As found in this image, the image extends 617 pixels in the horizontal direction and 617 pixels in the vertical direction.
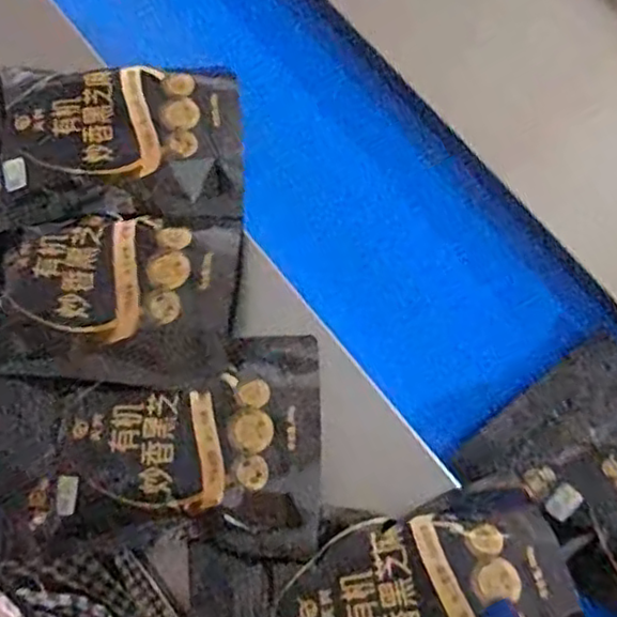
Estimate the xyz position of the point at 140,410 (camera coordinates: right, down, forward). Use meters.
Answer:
(-0.121, 0.073, 0.504)

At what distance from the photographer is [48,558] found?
1.642ft

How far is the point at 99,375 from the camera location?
517 millimetres

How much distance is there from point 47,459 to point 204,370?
0.423 ft

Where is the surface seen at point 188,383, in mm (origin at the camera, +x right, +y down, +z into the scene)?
(-89, 55, 519)

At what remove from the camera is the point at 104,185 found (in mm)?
548

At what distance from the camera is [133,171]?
547 mm

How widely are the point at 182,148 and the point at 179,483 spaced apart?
256mm

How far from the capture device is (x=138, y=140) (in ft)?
1.81

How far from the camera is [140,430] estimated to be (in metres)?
0.50

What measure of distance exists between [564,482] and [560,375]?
0.299 feet

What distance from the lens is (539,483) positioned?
1.814ft

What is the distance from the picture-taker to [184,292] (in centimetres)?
53.0

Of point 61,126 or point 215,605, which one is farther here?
point 61,126

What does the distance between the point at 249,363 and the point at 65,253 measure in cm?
16.0

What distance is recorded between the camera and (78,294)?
511 millimetres

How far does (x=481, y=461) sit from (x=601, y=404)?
109 mm

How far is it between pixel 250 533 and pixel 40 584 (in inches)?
6.07

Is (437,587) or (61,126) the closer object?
(437,587)

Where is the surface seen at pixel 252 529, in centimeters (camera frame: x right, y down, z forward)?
(-4.0, 15.7, 50.2)

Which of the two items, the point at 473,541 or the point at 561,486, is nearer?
the point at 473,541
